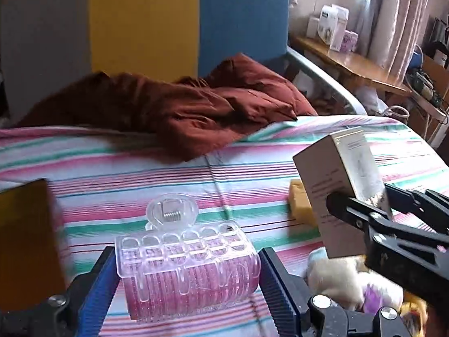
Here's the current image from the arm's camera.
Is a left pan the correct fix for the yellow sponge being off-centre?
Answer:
no
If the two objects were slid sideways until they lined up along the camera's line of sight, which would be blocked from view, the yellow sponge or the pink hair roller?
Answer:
the yellow sponge
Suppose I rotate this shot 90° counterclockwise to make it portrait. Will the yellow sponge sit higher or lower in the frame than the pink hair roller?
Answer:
higher
